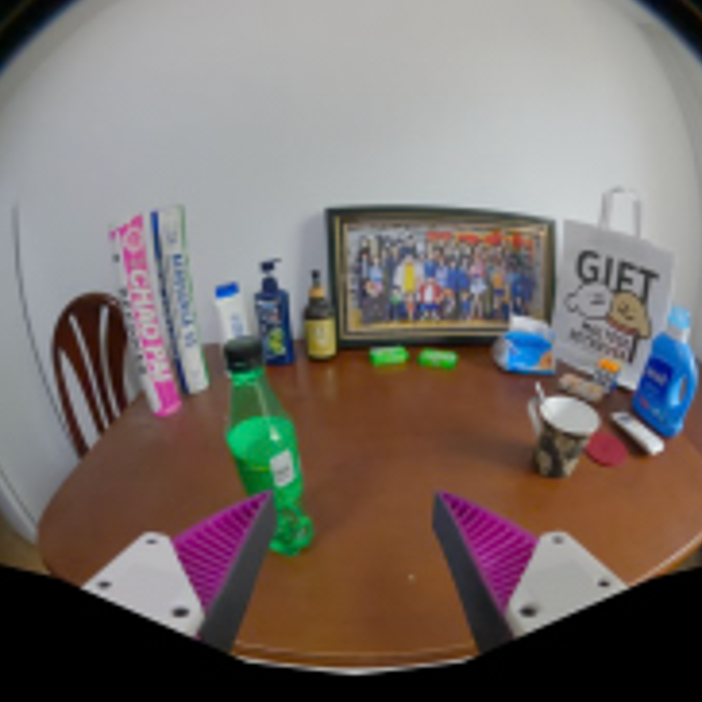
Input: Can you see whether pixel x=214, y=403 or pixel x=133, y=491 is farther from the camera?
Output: pixel x=214, y=403
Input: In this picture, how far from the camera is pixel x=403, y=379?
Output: 698 mm
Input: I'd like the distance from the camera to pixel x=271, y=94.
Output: 672 mm
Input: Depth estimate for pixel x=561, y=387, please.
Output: 613 mm
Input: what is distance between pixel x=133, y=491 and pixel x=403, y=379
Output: 555 mm
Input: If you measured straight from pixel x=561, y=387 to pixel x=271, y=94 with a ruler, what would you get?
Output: 999 mm
